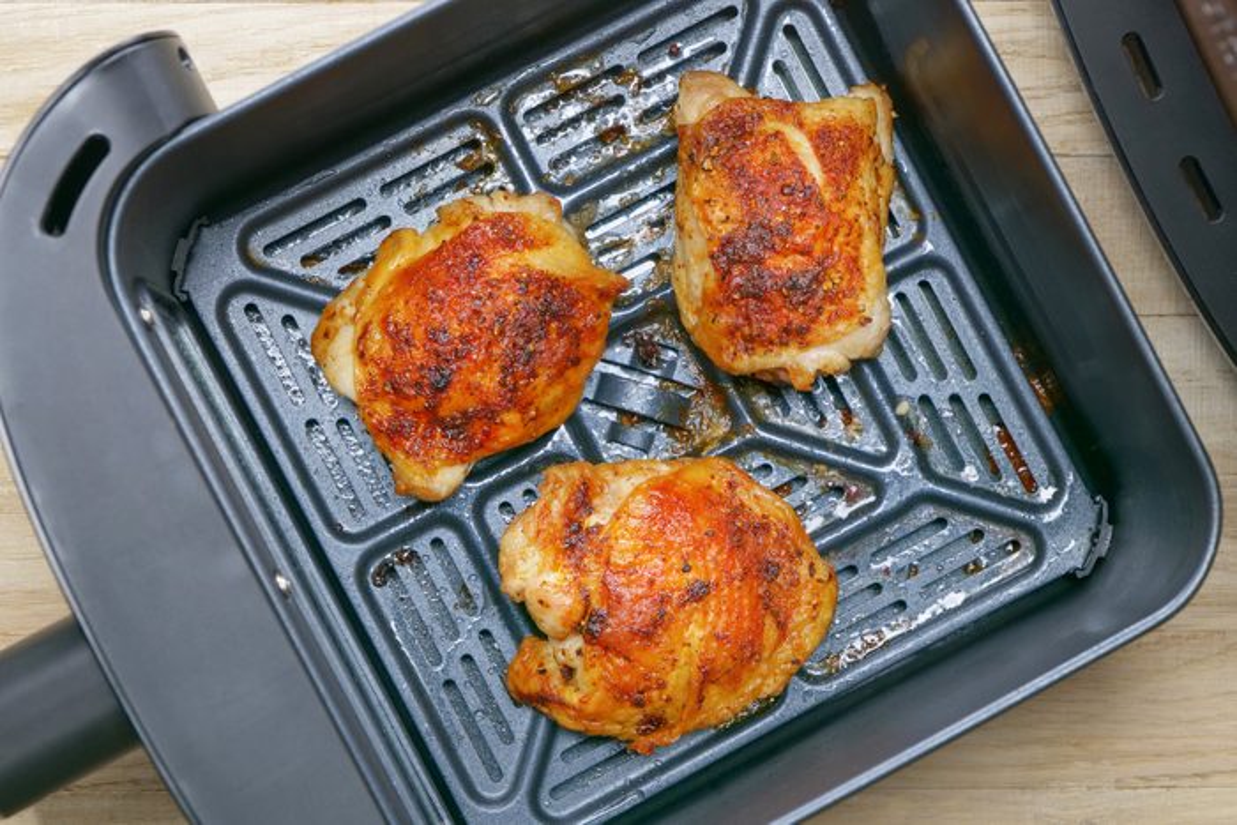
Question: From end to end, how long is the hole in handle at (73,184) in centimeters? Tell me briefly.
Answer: My estimate is 3.3 centimetres.

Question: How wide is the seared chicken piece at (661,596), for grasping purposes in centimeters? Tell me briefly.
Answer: roughly 8.7 centimetres

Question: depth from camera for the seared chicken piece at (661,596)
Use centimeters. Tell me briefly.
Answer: The depth is 56.1 centimetres.

